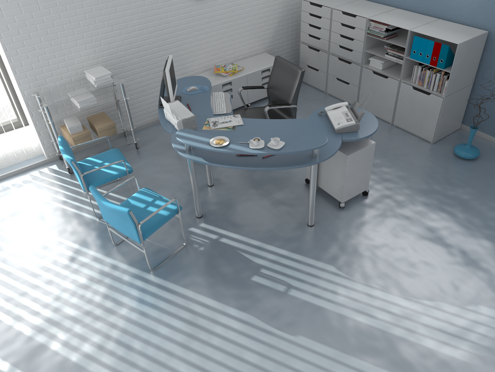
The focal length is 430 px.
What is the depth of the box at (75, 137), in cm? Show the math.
Endpoints: (62, 134), (91, 134)
Physical size ≈ 31.9 cm
Size in pixels = 91 - 62 = 29 px
Distance from the camera = focal length * physical size / size in pixels = 430 * 31.9 / 29 = 473.0 cm
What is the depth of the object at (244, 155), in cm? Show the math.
Endpoints: (235, 155), (256, 155)
Physical size ≈ 16.7 cm
Size in pixels = 256 - 235 = 21 px
Distance from the camera = focal length * physical size / size in pixels = 430 * 16.7 / 21 = 342.0 cm
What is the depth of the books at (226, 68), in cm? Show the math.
Endpoints: (214, 69), (238, 67)
Physical size ≈ 31.0 cm
Size in pixels = sqrt((238 - 214)^2 + (69 - 67)^2) = 24 px
Distance from the camera = focal length * physical size / size in pixels = 430 * 31.0 / 24 = 555.4 cm
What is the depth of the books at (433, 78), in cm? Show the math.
Endpoints: (437, 69), (432, 90)
Physical size ≈ 23.7 cm
Size in pixels = sqrt((437 - 432)^2 + (90 - 69)^2) = 22 px
Distance from the camera = focal length * physical size / size in pixels = 430 * 23.7 / 22 = 463.2 cm
